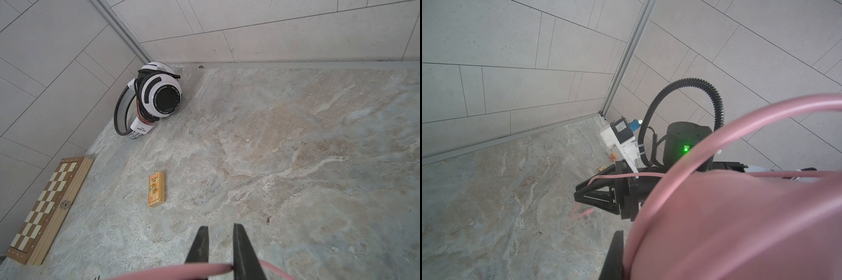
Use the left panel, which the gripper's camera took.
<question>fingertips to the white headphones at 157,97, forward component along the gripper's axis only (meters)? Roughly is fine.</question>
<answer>0.33 meters</answer>
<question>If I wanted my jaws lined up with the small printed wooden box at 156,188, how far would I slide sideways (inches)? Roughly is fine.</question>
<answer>5 inches left</answer>
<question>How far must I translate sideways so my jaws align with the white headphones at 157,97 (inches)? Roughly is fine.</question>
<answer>5 inches left</answer>
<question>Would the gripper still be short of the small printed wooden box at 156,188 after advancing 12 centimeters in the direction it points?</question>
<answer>yes</answer>
